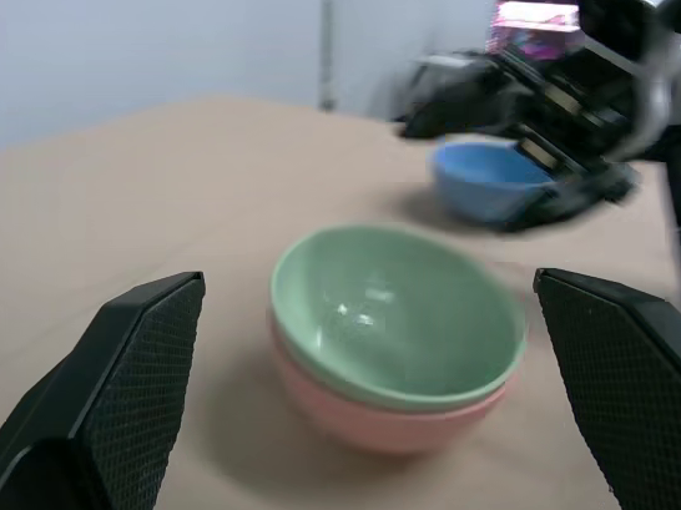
Can you tell if the point at (410,205) is closer to the camera than the point at (90,414)? Answer: no
What's the camera's distance to the point at (589,15) in m? Roughly is fine. Tell me briefly. Answer: The camera is separated from the point at (589,15) by 0.22m.
Where in the image do you see the pink bowl, and how far from the camera (in m)? Answer: (381,415), 0.21m
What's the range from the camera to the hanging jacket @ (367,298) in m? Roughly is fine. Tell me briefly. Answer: There isn't a hanging jacket in this view.
